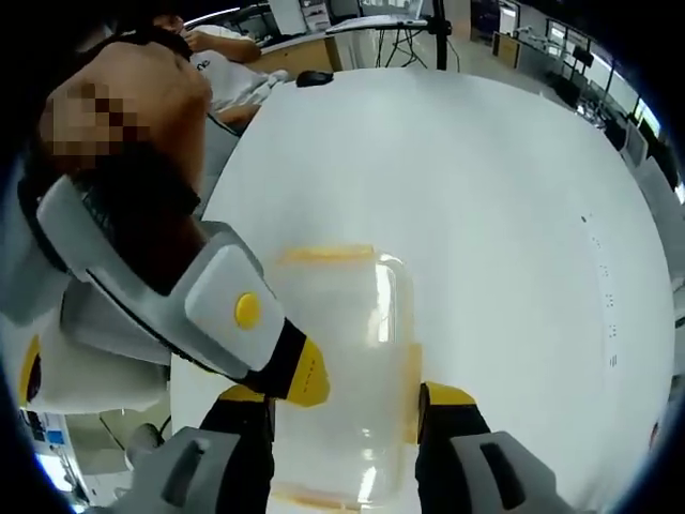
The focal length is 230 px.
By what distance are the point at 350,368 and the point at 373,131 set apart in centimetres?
32.0

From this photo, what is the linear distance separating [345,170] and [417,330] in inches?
8.21

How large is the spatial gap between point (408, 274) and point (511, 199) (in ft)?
0.574

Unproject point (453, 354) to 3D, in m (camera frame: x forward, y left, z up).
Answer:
(0.175, -0.097, -0.070)

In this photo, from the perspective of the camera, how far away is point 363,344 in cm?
19.3

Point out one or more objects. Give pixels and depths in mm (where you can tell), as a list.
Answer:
- black mouse (313,77)
- container (359,343): 193 mm

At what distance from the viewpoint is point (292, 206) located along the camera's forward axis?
0.261m

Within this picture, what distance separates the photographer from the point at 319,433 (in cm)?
17.0

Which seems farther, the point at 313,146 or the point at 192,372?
the point at 313,146

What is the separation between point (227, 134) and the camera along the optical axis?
13.36 inches

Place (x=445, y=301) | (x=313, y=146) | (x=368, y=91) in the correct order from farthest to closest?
(x=368, y=91) → (x=313, y=146) → (x=445, y=301)

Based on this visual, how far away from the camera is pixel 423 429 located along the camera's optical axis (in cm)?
7.4

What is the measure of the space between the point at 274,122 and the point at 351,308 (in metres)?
0.390

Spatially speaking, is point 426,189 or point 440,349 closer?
point 440,349

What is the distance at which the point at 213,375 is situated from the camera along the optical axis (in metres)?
0.204

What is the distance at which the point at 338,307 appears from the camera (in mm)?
208

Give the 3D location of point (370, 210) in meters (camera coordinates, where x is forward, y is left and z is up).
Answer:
(0.238, -0.029, 0.071)

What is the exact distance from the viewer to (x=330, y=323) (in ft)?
0.669
